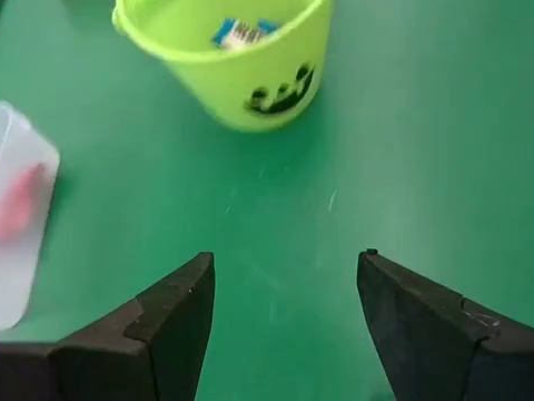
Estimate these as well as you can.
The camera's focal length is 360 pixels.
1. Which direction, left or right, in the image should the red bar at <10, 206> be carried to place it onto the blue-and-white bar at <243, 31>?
right
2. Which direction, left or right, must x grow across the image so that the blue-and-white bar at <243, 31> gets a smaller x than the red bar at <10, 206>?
left
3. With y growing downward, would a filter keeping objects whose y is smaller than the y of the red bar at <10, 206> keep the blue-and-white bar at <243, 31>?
yes
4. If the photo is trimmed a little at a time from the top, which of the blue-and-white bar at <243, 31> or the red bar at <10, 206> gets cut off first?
the blue-and-white bar
